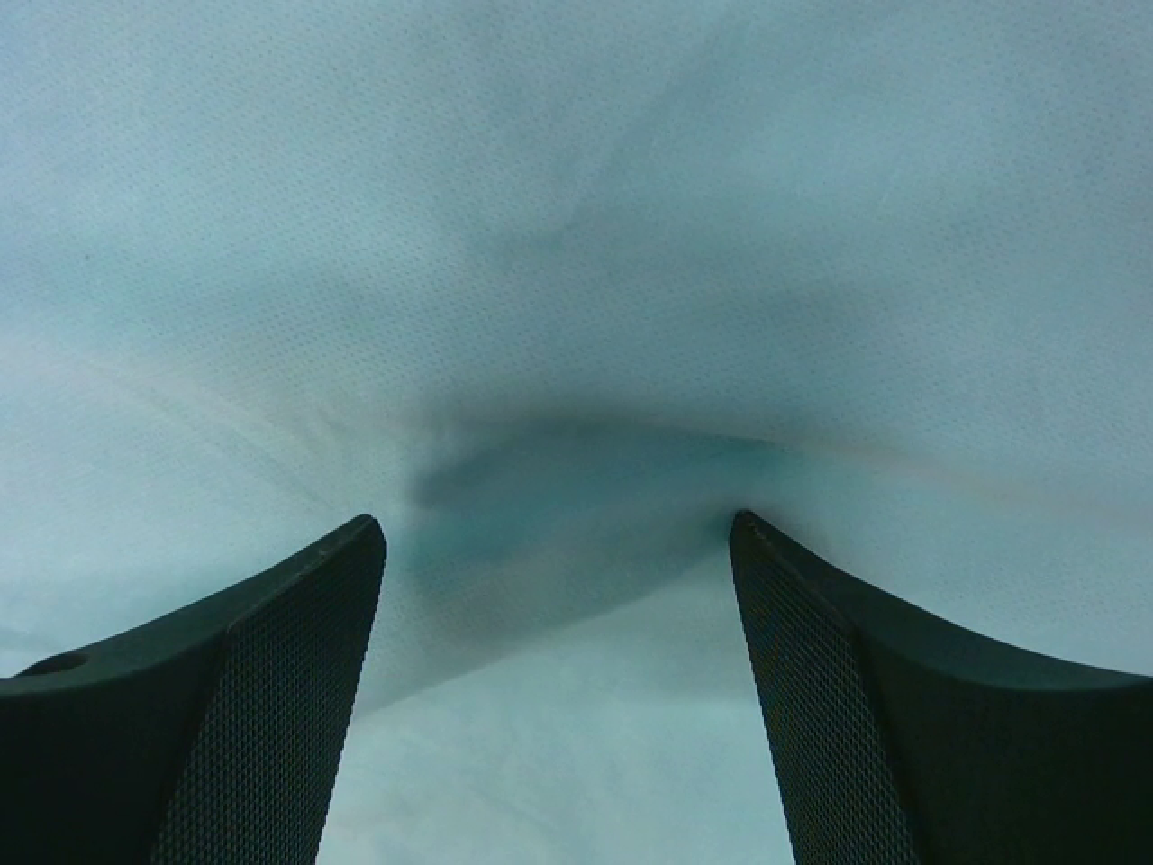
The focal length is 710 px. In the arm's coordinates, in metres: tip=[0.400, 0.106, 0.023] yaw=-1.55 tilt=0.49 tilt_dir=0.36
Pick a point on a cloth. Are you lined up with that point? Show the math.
Cloth: at (543, 283)
Where the gripper would land: (561, 507)
Offset right in the picture ≈ -0.003 m
Offset up in the picture ≈ 0.050 m
Picture right, in the arm's axes = (cos(yaw), sin(yaw)) = (cos(-1.55), sin(-1.55)) = (0.021, -1.000)
Picture up, in the arm's axes = (-sin(yaw), cos(yaw)) = (1.000, 0.021)
Move = offset right · picture right + offset up · picture up = -0.003 · (0.021, -1.000) + 0.050 · (1.000, 0.021) = (0.050, 0.004) m
Target = tip + move = (0.400, 0.106) + (0.050, 0.004) = (0.450, 0.110) m
Distance to move = √(0.050² + 0.004²) = 0.050 m
Lined up (within 0.02 m)? 0.050 ≥ 0.02, so no
